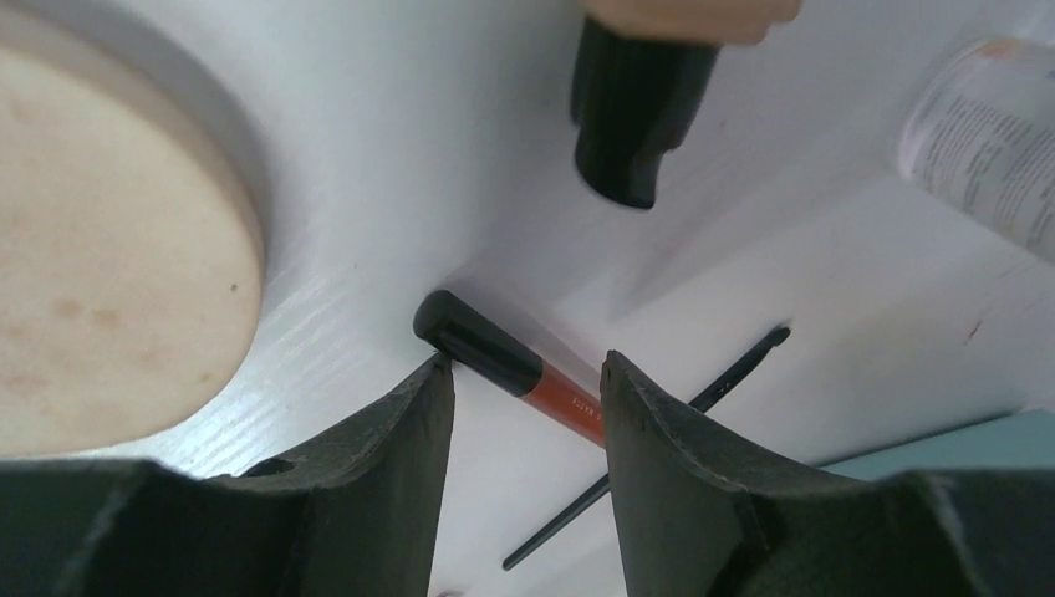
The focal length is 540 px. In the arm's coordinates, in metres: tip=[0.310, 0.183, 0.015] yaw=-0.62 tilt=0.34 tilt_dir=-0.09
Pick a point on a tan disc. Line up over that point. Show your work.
Tan disc: at (133, 261)
Going straight down, the gripper lands at: (526, 359)
Error right in the picture ≈ -0.074 m
Error up in the picture ≈ 0.053 m
Picture right, in the arm's axes = (cos(yaw), sin(yaw)) = (cos(-0.62), sin(-0.62)) = (0.814, -0.581)
Picture up, in the arm's axes = (-sin(yaw), cos(yaw)) = (0.581, 0.814)
Move = error right · picture right + error up · picture up = -0.074 · (0.814, -0.581) + 0.053 · (0.581, 0.814) = (-0.029, 0.086) m
Target = tip + move = (0.310, 0.183) + (-0.029, 0.086) = (0.281, 0.269) m
Length of the move = √((-0.029)² + 0.086²) = 0.091 m
Lined up already (within 0.02 m)? 0.091 ≥ 0.02, so no
